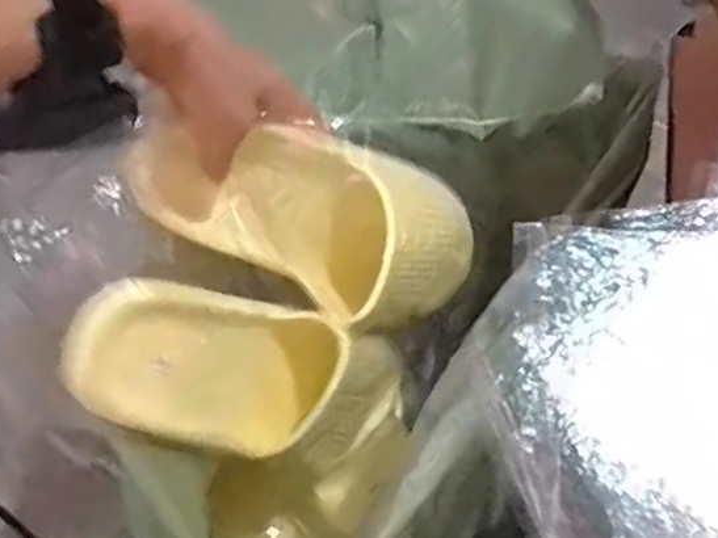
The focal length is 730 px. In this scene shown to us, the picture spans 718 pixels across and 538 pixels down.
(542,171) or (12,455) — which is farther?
(12,455)

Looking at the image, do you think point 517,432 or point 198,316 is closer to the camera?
point 517,432

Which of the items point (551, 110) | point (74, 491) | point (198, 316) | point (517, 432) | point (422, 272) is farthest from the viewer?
point (74, 491)

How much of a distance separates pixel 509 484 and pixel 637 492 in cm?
6.4

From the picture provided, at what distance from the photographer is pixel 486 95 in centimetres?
60.8

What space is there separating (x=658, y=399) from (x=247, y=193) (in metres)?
0.27

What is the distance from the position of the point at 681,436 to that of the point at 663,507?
41 millimetres

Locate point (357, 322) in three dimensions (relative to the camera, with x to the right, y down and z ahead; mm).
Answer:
(-1, 35, 485)

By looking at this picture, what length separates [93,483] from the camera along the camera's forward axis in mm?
1113

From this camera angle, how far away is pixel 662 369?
39.9 cm

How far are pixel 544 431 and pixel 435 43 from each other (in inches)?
14.27

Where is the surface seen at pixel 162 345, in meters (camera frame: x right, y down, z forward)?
(-0.119, 0.046, 0.452)

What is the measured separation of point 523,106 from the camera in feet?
1.98

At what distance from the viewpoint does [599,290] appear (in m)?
0.42

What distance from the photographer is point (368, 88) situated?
607 millimetres

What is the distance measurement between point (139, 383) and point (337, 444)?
156 mm

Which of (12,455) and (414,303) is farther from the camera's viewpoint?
(12,455)

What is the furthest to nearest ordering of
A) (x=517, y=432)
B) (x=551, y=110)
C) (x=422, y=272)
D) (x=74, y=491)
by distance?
1. (x=74, y=491)
2. (x=551, y=110)
3. (x=422, y=272)
4. (x=517, y=432)

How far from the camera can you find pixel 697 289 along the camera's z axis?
1.367 ft

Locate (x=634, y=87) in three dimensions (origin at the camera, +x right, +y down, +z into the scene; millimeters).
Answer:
(227, -150, 589)

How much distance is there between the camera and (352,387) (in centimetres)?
49.8

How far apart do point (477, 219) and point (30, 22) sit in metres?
0.43

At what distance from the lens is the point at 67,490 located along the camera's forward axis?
3.660ft
